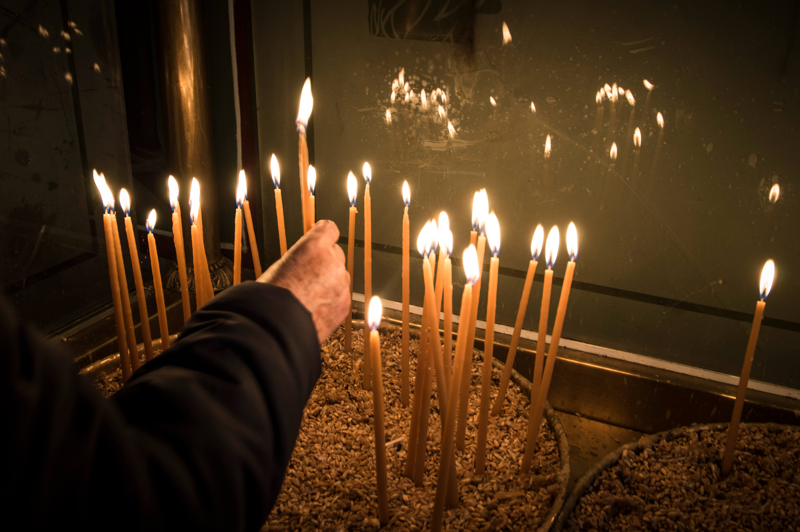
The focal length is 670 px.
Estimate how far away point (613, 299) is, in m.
0.802
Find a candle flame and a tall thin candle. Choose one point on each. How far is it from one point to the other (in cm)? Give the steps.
Candle flame: pixel (305, 105), depth ≈ 52.2 cm
Tall thin candle: pixel (487, 344), depth ≈ 56.5 cm
Offset in the image plane ≈ 24.3 cm
Depth offset = 56.5 - 52.2 = 4.3 cm
Straight-line distance = √(offset in the image plane² + depth offset²) = √(24.3² + 4.3²) = 24.7 cm
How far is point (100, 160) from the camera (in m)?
0.824
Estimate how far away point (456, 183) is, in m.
0.824
